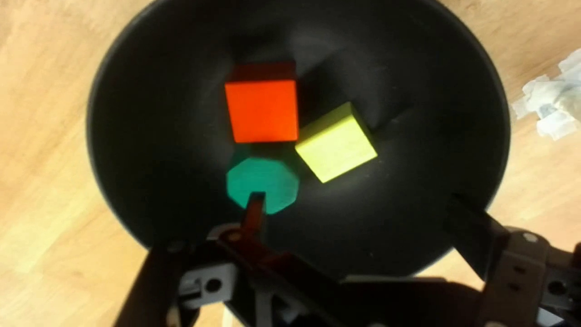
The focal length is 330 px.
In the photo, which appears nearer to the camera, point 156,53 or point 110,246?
point 156,53

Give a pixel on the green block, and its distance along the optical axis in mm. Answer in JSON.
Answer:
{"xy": [279, 179], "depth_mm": 173}

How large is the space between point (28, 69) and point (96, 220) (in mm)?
117

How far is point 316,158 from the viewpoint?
0.18 m

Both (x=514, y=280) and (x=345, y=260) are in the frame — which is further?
(x=345, y=260)

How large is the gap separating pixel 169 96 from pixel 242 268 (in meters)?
0.12

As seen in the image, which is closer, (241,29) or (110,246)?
(241,29)

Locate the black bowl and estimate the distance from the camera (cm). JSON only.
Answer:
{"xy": [431, 109], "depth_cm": 16.9}

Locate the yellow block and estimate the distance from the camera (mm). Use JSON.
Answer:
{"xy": [337, 149], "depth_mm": 175}

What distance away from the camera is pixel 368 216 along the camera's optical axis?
207 millimetres

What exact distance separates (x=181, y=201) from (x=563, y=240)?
0.28 meters

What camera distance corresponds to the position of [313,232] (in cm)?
21.4

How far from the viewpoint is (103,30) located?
0.552 ft

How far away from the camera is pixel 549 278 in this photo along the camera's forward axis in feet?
0.37

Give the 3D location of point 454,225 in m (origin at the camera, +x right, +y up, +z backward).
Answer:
(0.074, -0.027, -0.151)

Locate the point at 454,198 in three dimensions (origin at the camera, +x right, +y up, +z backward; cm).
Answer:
(7.4, -1.5, -15.2)

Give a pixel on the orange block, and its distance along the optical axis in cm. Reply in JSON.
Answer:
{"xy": [265, 114], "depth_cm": 15.7}

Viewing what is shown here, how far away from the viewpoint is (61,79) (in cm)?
18.4

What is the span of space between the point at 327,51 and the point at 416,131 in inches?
2.53

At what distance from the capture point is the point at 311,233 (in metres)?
0.21

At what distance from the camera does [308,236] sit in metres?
0.21
